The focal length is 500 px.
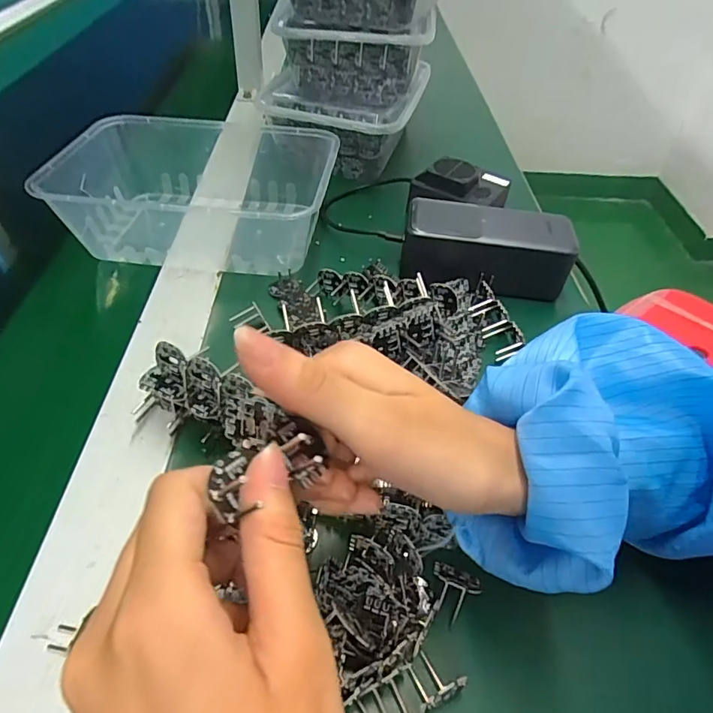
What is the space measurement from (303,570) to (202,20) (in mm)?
2730

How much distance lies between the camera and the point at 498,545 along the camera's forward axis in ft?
0.679

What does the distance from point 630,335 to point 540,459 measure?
114 mm

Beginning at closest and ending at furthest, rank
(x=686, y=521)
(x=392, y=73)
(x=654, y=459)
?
1. (x=654, y=459)
2. (x=686, y=521)
3. (x=392, y=73)

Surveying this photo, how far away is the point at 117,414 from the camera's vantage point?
30.2 centimetres

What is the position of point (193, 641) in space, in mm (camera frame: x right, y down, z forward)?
(-35, 60, 106)

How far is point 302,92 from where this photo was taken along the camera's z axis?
502mm

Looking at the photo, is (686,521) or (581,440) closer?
(581,440)

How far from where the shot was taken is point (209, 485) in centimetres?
14.7

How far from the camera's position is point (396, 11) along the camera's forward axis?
425mm

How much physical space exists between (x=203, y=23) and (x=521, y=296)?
8.194ft

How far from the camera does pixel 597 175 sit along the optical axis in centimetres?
201.6

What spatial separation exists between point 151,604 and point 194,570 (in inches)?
0.51

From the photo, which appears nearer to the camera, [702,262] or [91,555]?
[91,555]

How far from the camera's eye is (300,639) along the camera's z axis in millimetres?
118

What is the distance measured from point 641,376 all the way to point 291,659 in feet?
0.667

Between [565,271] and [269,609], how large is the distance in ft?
1.128

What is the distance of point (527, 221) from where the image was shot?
39.4 centimetres

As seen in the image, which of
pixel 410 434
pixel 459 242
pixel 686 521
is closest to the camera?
pixel 410 434

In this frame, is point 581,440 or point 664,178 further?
point 664,178

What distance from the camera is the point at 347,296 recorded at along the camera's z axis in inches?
15.00

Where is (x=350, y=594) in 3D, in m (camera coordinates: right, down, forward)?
(-0.003, 0.108, 0.228)

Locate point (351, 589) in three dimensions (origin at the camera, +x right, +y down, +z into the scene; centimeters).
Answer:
(-0.2, 10.6, 22.9)
